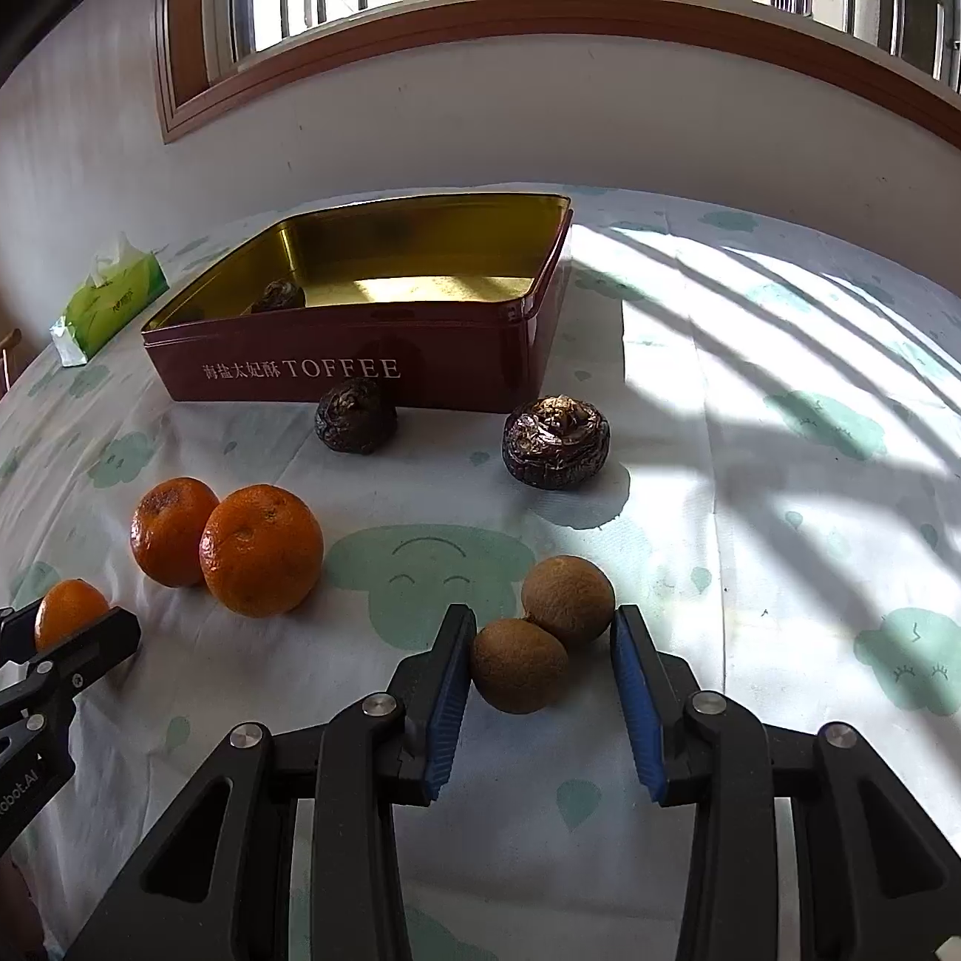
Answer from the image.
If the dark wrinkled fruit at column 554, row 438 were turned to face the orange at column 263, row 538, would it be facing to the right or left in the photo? left
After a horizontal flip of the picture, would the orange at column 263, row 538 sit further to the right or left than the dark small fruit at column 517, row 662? right
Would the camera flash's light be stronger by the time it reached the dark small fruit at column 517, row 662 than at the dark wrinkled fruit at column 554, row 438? yes
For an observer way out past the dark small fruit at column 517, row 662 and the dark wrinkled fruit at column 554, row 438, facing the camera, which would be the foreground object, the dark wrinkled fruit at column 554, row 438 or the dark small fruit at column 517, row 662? the dark wrinkled fruit
